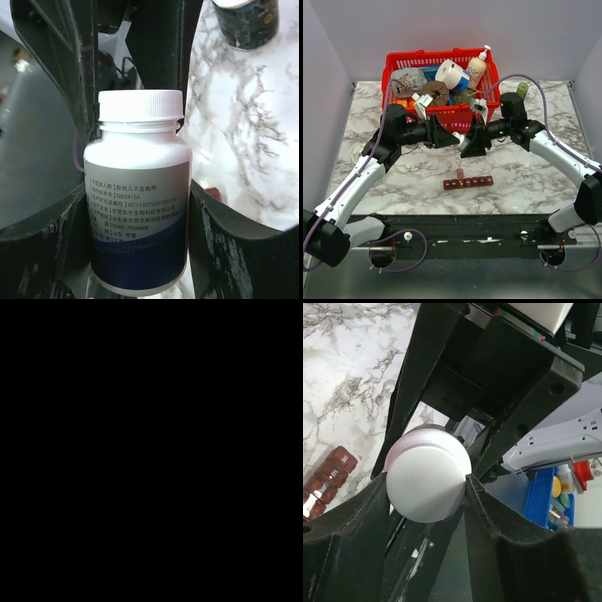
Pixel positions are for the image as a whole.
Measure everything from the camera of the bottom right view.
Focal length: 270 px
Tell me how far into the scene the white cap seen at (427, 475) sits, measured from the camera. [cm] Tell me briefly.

Around 12.9 cm.

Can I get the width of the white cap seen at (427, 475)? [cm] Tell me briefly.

It measures about 4.6 cm.

